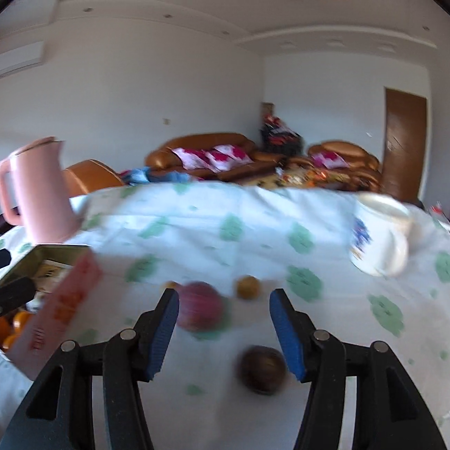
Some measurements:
A person stands opposite the camera, facing it. Is 'reach left from the white printed mug at [379, 235]' the right advice for getting the purple-red fruit at [201, 306]? -> No
Picture this frame reflected across its vertical center line. On which side of the purple-red fruit at [201, 306], left or right, does the white printed mug at [379, 235] land? -> Left
Pushing a blind up over this picture from the bottom, which disappears first: the small yellow fruit at [248, 286] or the dark round fruit at [262, 368]? -> The dark round fruit
If pixel rows were numbered from the bottom of the photo upward, which of the purple-red fruit at [201, 306] or the white printed mug at [379, 235] would sit on a higher-numbered row? -> The white printed mug
